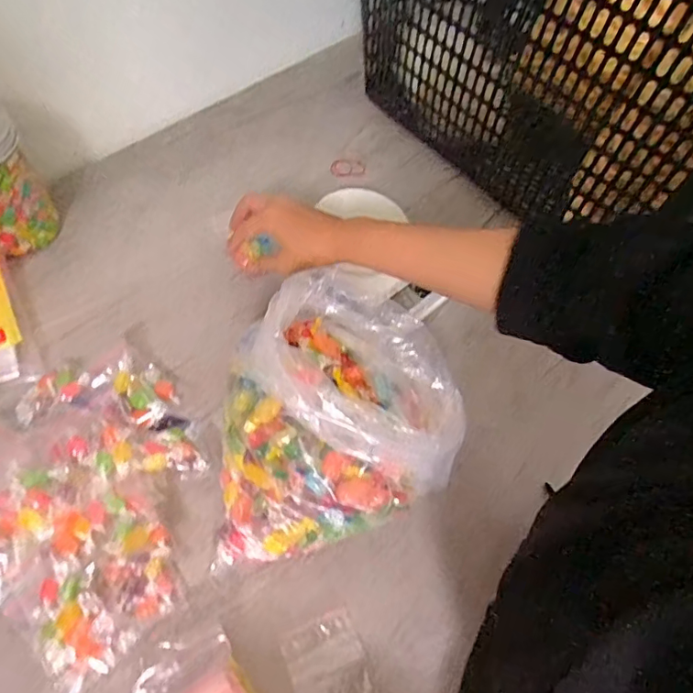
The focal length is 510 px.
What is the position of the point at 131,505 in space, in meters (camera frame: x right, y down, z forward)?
(-0.173, 0.128, 0.406)

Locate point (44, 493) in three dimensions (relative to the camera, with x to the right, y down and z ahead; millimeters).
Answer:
(-232, 113, 386)

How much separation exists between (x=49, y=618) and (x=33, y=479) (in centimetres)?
10.2

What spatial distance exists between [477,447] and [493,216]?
27.7 centimetres

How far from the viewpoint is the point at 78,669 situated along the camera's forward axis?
1.171 ft

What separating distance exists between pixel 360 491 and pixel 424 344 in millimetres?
132

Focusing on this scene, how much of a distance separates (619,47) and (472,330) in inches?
10.85

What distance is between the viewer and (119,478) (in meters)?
0.409

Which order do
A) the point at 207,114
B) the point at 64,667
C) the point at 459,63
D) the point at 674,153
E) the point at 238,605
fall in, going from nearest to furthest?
the point at 64,667 < the point at 238,605 < the point at 674,153 < the point at 459,63 < the point at 207,114

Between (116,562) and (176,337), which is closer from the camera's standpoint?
(116,562)

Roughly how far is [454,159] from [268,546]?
0.558 m

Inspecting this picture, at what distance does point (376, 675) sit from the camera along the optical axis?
1.288 feet

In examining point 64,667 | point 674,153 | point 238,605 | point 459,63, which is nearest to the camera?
point 64,667

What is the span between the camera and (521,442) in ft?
1.689

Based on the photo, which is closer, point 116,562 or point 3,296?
point 116,562

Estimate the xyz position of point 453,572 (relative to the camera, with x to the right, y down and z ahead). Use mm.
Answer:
(92, 194, 437)

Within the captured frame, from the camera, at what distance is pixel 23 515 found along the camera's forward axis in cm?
37.6

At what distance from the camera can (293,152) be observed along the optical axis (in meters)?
0.679

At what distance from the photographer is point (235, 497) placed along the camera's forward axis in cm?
40.0

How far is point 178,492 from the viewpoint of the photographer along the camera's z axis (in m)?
0.435

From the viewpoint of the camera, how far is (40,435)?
42.6 cm

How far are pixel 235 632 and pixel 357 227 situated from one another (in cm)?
34.3

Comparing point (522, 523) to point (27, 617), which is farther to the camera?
point (522, 523)
